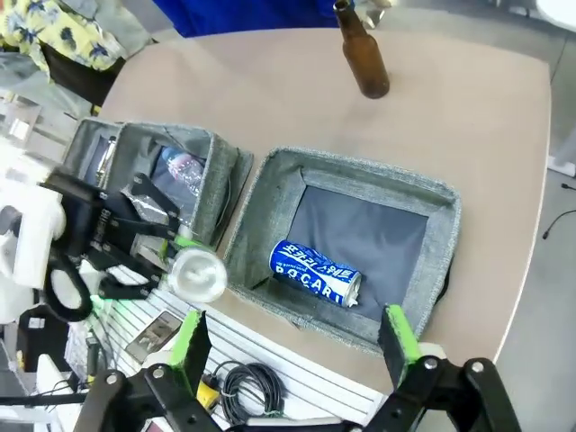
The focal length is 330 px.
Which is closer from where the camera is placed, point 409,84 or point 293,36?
point 409,84

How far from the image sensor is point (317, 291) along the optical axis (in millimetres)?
440

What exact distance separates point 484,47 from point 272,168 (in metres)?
0.439

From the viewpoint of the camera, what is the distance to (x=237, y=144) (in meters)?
0.615

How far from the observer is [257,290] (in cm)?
50.6

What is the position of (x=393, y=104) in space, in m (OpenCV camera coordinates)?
(0.175, -0.195, 0.495)

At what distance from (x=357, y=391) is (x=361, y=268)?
0.270 metres

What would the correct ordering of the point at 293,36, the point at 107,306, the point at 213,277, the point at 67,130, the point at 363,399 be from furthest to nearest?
the point at 67,130, the point at 107,306, the point at 293,36, the point at 363,399, the point at 213,277

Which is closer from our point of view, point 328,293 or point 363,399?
point 328,293

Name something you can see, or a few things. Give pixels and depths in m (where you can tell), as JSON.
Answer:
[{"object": "brown glass bottle", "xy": [362, 56]}, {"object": "POCARI can", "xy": [315, 271], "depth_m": 0.439}, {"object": "basket", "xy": [355, 170], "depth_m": 0.434}]

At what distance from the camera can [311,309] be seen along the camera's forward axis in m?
0.466

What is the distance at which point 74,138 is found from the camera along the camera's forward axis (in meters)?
0.810

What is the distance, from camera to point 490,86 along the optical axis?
0.428 metres

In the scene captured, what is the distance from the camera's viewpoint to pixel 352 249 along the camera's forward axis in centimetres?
46.7

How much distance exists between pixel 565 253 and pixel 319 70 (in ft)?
3.920

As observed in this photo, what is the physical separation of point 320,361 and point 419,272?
0.197 meters

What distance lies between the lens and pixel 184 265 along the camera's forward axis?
26.8 cm

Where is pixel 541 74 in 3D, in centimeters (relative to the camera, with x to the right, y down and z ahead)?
(43.0, -25.2, 38.9)
